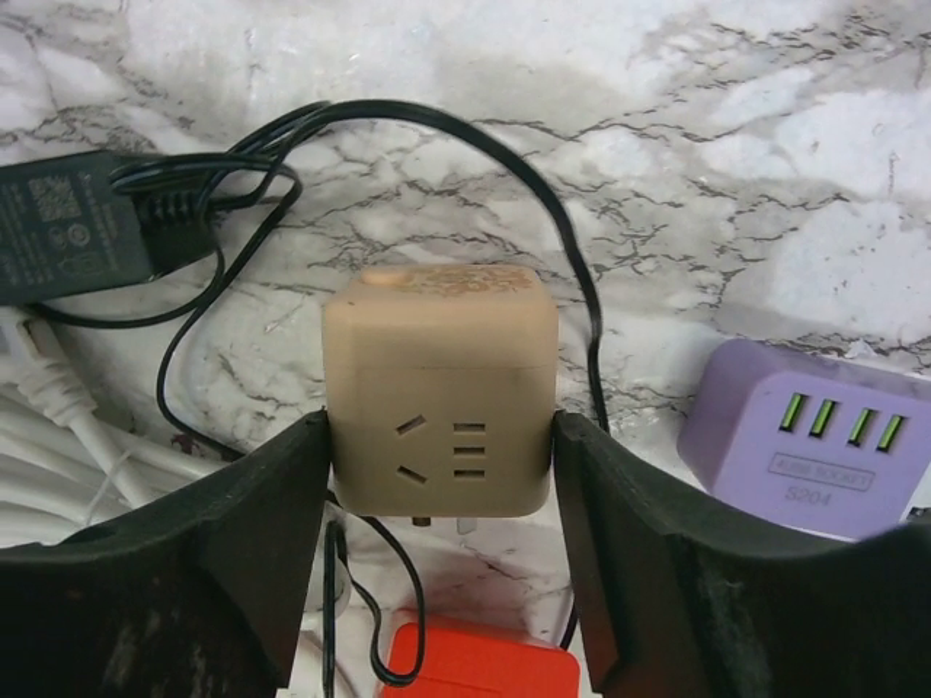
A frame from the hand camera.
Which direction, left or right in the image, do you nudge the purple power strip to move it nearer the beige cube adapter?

Left.

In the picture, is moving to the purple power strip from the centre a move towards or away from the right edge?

Towards.

